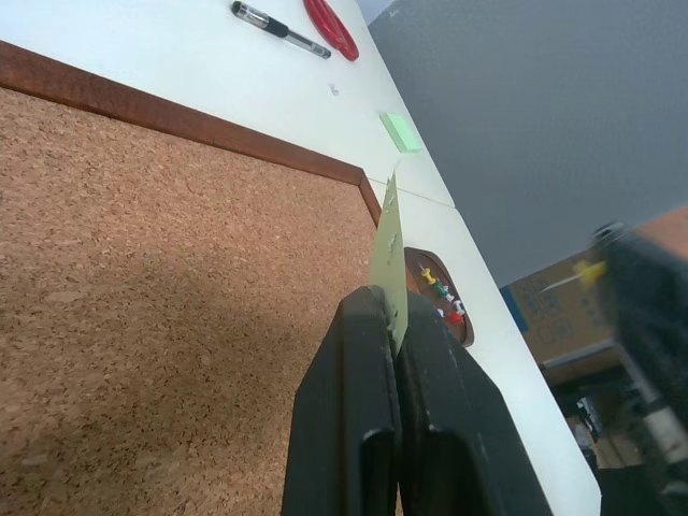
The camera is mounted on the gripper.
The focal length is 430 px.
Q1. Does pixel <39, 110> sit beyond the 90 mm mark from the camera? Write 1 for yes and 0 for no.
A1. 1

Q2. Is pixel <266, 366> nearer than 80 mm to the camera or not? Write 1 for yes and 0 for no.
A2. 0

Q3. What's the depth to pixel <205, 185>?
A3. around 180 mm

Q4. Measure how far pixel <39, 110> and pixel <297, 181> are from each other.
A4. around 132 mm

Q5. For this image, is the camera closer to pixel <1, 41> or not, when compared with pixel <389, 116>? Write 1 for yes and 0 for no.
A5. 1

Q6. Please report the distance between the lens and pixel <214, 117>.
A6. around 204 mm

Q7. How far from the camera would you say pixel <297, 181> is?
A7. around 246 mm

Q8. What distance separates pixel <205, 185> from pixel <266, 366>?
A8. around 81 mm

